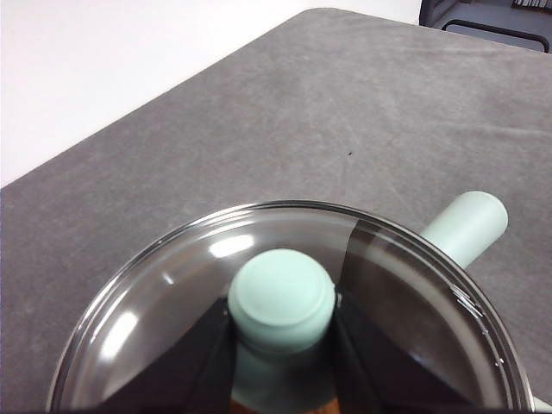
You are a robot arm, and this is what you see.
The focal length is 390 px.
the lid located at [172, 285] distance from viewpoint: 7 in.
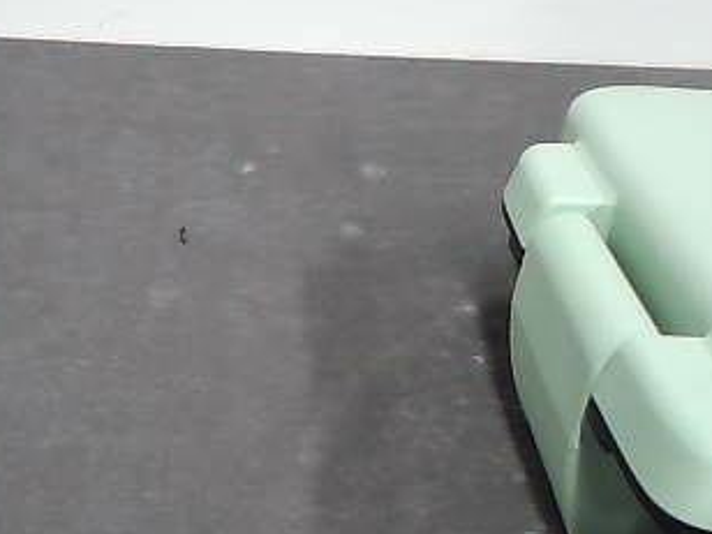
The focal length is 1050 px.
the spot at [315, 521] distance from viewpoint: 12 in.
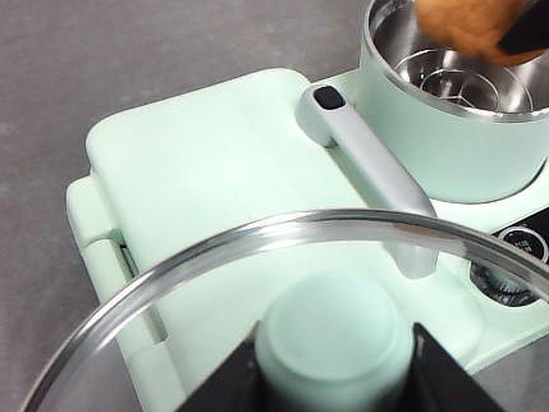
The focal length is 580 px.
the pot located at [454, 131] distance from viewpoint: 14 in.
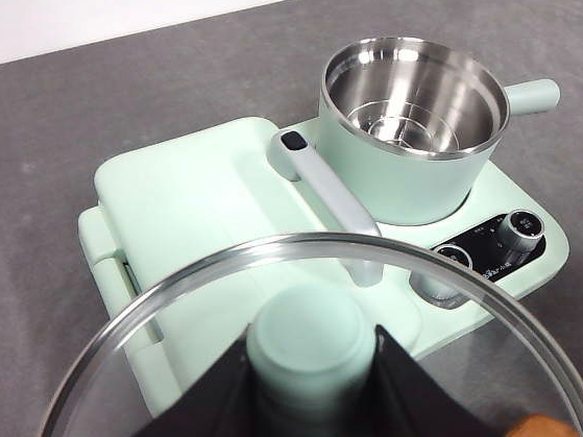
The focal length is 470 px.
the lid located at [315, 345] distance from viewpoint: 4 in.
